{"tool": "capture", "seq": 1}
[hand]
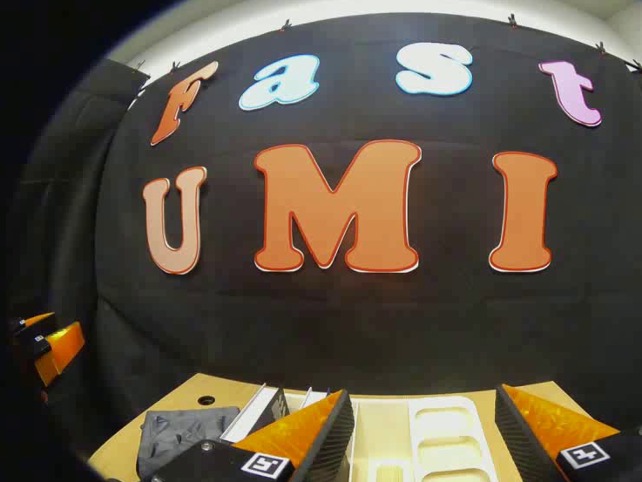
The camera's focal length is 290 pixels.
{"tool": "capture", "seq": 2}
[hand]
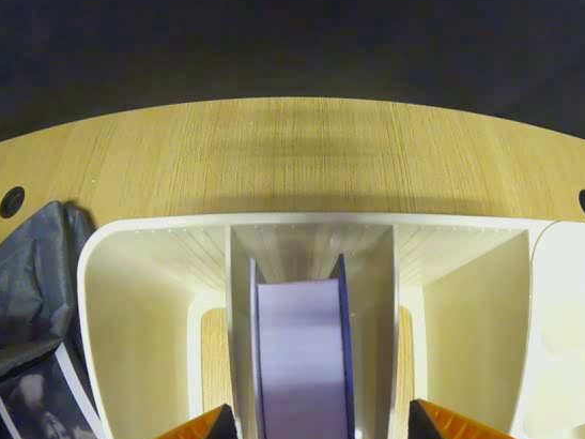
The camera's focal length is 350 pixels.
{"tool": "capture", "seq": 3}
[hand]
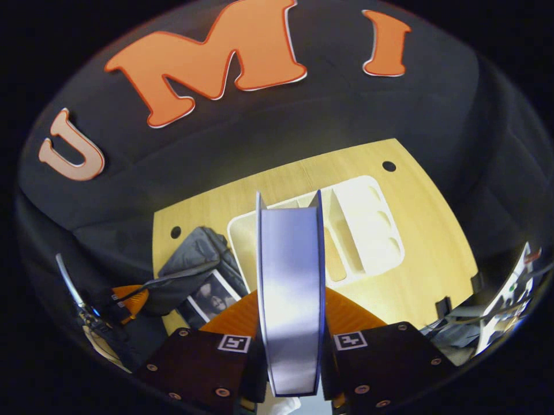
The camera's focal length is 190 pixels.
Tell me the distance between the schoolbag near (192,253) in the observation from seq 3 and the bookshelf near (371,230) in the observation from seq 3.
52.1 centimeters
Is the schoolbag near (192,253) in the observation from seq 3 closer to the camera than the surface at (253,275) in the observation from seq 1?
yes
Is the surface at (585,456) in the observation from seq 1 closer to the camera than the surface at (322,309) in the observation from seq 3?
yes
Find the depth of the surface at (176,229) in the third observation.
63.6 centimeters
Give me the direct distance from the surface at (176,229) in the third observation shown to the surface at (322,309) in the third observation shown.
68.3 centimeters
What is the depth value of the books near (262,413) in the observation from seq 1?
28.3 centimeters
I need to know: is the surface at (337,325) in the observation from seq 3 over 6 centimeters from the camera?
yes
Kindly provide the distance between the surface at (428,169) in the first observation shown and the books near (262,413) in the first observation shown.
52.8 centimeters
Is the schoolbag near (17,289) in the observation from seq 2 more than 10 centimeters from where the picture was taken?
yes
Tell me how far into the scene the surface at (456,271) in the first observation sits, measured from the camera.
50.6 centimeters
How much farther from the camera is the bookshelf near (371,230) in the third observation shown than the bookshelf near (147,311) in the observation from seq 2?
12.2 centimeters
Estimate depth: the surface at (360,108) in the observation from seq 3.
40.6 centimeters
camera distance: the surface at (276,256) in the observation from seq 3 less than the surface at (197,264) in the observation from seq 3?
yes
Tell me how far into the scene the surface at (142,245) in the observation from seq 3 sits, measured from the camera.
72.7 centimeters
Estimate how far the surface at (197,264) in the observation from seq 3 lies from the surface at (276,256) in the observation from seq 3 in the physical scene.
49.6 centimeters
